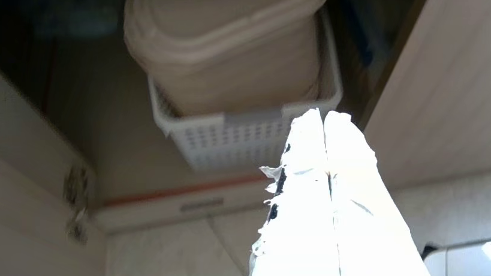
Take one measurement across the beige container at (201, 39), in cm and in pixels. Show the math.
Real size ≈ 23.4 cm
Opposite edges: (127, 46), (316, 29)
Size in pixels = √((316 − 127)² + (46 − 29)²) = 190 px
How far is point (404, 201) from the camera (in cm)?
79.6
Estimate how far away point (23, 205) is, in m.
0.44
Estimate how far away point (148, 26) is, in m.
0.43
